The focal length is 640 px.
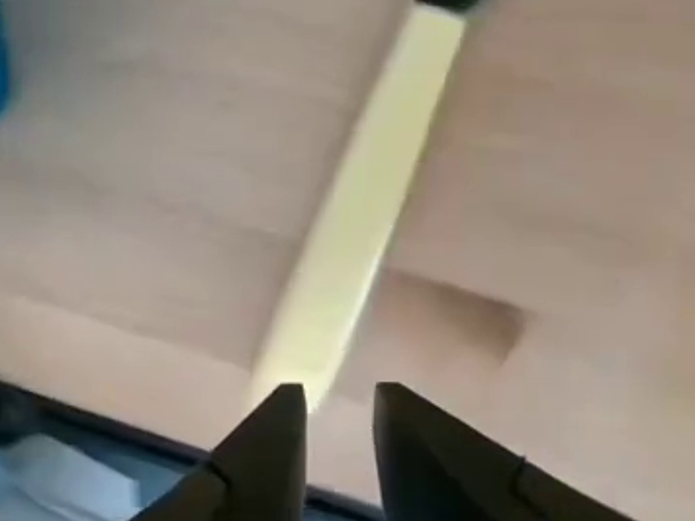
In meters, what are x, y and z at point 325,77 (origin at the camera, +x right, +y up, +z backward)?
(-0.004, 0.033, -0.119)

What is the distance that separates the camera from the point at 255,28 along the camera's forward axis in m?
0.116

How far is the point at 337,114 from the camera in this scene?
0.122 m

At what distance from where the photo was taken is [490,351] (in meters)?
0.147

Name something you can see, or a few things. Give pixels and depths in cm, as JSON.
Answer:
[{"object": "cream knife", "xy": [355, 218], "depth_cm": 12.4}]

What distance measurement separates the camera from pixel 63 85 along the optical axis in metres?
0.130

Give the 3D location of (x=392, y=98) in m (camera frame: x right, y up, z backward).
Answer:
(0.007, 0.028, -0.113)

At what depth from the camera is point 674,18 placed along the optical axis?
0.339 feet

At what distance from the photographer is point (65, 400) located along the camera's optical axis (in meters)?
0.193

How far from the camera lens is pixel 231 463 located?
0.234ft

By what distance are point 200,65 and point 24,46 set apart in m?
0.039

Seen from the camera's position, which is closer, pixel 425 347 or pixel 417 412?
pixel 417 412

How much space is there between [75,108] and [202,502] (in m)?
0.101

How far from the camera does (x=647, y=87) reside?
0.110 meters

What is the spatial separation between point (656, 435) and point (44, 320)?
0.529ft

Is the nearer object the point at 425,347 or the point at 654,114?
the point at 654,114

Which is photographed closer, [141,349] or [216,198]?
[216,198]

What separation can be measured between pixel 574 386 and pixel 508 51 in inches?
3.06
